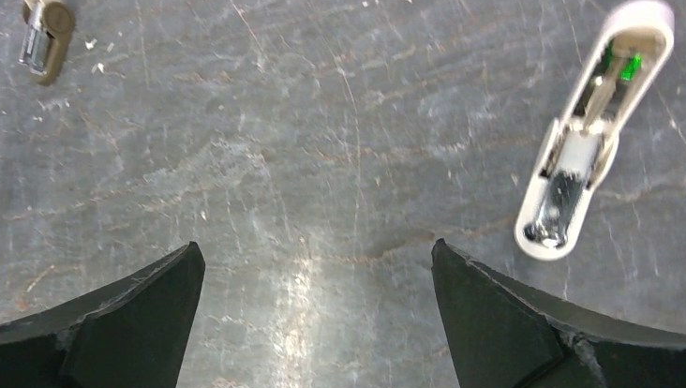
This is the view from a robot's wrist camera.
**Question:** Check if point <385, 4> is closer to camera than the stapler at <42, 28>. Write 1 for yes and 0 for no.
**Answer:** 1

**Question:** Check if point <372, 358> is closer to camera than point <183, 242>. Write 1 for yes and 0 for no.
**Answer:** 1

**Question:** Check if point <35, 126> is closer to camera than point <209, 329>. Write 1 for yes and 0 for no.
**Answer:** 0

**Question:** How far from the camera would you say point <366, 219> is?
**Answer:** Close to 23.4 centimetres.

